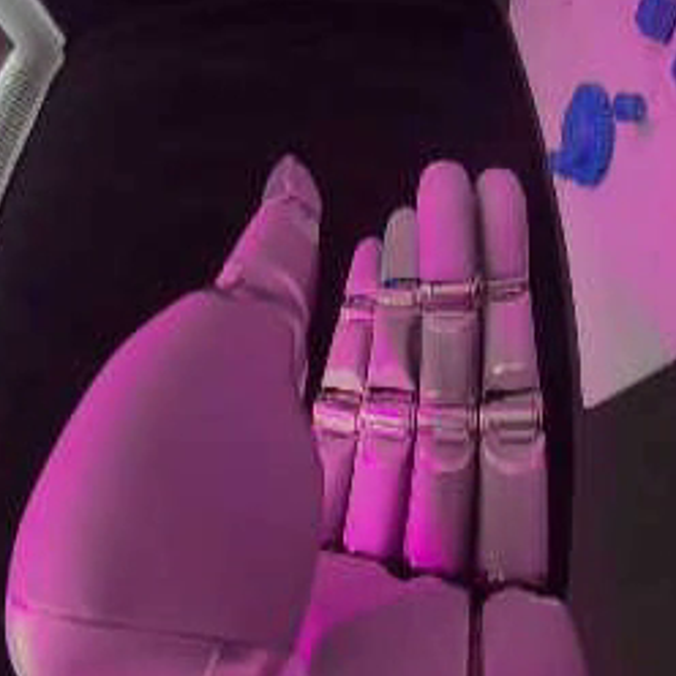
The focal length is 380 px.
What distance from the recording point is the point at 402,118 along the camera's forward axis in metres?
0.701

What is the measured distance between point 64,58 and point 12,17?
0.336 meters

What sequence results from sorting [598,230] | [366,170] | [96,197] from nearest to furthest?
[598,230] → [366,170] → [96,197]

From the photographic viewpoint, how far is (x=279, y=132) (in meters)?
0.757

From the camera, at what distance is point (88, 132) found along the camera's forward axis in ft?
3.278

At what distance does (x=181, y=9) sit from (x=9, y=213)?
3.095 feet

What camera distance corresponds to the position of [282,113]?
0.772 meters

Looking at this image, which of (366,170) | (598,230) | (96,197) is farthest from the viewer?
(96,197)

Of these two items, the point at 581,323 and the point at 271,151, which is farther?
the point at 271,151

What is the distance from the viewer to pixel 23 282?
90.1cm

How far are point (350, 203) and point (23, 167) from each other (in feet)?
4.771

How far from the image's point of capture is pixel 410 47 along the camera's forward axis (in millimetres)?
737

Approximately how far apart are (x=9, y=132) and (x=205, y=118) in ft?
4.034

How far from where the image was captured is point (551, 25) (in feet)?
0.892

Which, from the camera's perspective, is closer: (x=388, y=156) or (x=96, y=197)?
(x=388, y=156)

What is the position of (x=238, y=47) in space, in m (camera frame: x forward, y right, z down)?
(0.881, -0.255, -0.652)

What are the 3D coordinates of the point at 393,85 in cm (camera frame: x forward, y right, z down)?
(71.9, 13.1, -42.6)

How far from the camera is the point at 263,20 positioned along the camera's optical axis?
2.904 ft

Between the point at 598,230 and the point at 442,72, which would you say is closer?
the point at 598,230

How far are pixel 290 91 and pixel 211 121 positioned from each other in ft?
0.701

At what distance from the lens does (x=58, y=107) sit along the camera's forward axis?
45.17 inches

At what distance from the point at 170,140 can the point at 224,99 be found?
172mm

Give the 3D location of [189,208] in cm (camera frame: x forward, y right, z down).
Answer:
(77.1, -33.2, -23.9)
